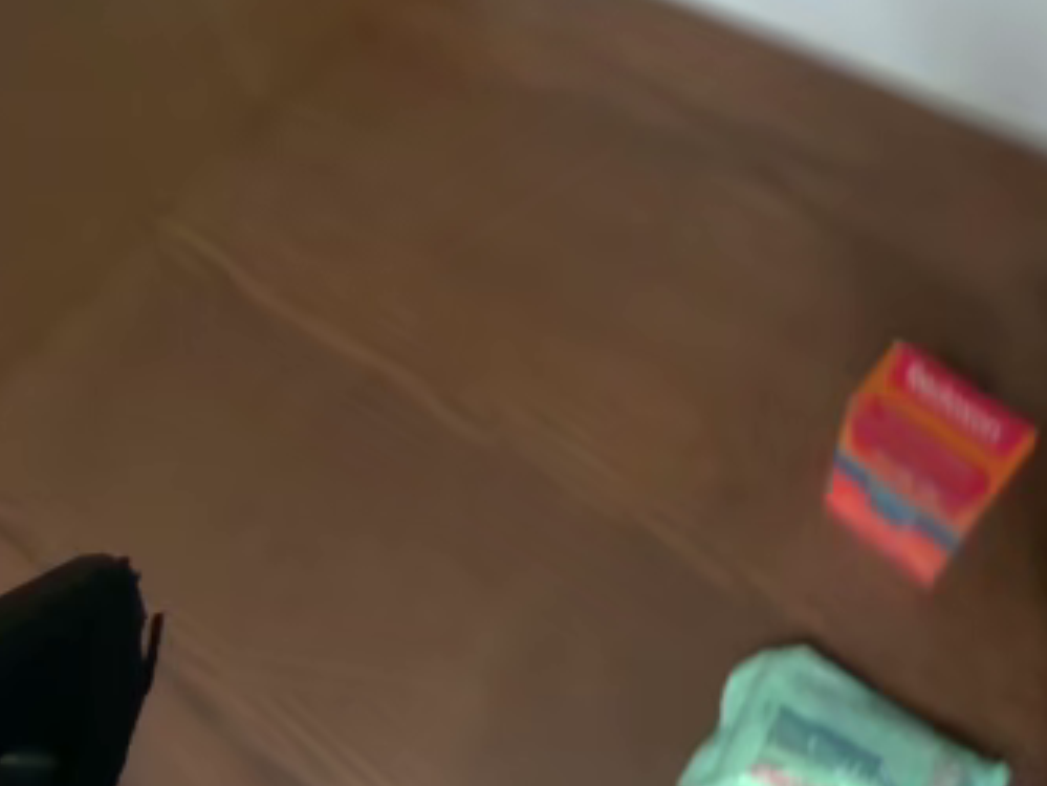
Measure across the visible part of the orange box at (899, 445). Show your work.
Actual span ≈ 6.5 cm
Edge pixels: (851, 409), (981, 507)
Span in the image = √((981 - 851)² + (507 - 409)²) = 163 px
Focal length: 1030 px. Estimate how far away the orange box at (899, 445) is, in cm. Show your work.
Distance = focal length × actual span / span in the image = 1030 × 6.5 / 163 = 41.1 cm
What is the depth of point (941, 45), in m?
0.657
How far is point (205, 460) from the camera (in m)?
0.586
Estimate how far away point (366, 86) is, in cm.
72.6
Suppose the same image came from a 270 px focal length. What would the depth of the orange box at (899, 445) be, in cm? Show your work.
Distance = focal length × actual span / span in the image = 270 × 6.5 / 163 = 10.8 cm
